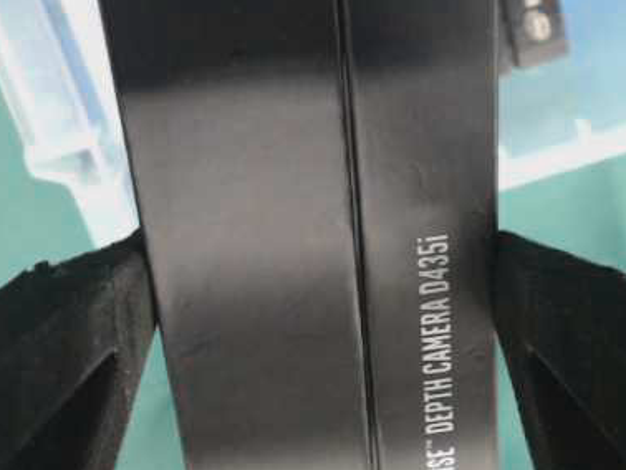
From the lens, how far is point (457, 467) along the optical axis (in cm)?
17.0

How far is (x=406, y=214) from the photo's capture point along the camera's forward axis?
0.499ft

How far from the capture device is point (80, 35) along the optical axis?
1.190ft

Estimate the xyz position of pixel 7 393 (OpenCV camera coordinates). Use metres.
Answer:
(-0.031, 0.016, 0.108)

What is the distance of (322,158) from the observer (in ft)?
0.483

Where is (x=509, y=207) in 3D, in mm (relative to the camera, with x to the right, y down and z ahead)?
(104, -15, 560)

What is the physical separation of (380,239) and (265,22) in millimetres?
36

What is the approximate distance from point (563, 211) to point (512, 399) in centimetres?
11.6

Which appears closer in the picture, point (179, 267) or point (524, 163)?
point (179, 267)

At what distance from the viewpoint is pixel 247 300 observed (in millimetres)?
156

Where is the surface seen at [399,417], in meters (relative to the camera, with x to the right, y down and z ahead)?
(0.014, 0.029, 0.166)

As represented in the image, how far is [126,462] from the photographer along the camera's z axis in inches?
23.35

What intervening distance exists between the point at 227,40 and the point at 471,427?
0.238 ft

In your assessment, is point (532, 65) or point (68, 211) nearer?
point (532, 65)

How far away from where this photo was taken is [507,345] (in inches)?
5.97

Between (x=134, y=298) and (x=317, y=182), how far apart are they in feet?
0.101

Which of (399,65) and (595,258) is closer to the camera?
(399,65)

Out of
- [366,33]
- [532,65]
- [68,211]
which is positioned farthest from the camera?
[68,211]

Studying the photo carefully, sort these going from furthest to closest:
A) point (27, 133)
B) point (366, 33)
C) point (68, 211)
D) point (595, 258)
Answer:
point (595, 258) > point (68, 211) > point (27, 133) > point (366, 33)

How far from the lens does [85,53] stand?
1.193 feet

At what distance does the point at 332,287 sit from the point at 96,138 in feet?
0.685

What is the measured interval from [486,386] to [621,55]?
0.283m

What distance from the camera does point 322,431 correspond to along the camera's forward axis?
0.544 ft
